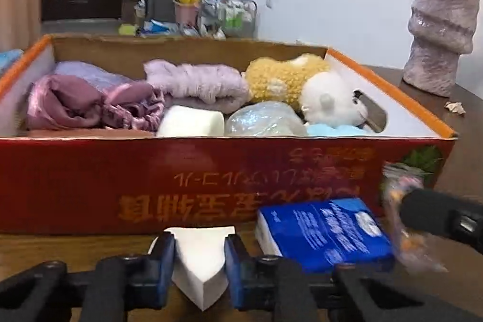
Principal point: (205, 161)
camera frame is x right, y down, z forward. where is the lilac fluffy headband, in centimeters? (-0.2, -6.8, 33.2)
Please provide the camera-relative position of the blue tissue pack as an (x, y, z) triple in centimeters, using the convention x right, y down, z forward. (6.9, 4.5, 18.7)
